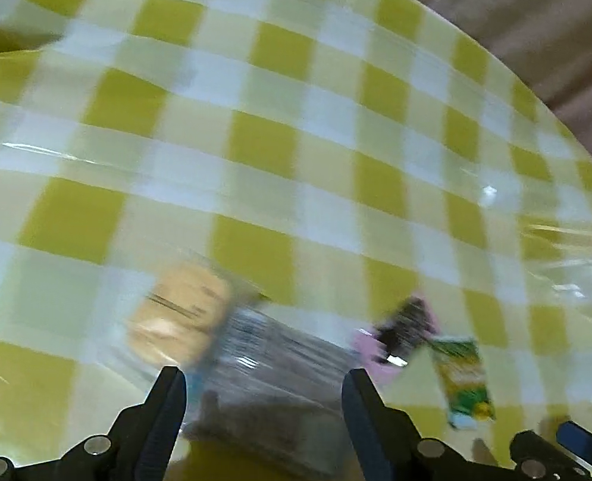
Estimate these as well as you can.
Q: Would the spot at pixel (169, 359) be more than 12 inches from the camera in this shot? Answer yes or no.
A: No.
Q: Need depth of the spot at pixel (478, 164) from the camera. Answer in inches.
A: 15.6 inches.
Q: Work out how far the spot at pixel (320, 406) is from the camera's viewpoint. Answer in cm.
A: 16.4 centimeters.
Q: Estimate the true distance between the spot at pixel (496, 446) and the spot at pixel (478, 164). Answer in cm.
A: 30.9 centimeters.
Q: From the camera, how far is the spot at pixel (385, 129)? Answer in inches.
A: 13.8 inches.
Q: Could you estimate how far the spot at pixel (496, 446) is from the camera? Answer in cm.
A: 22.0 centimeters.
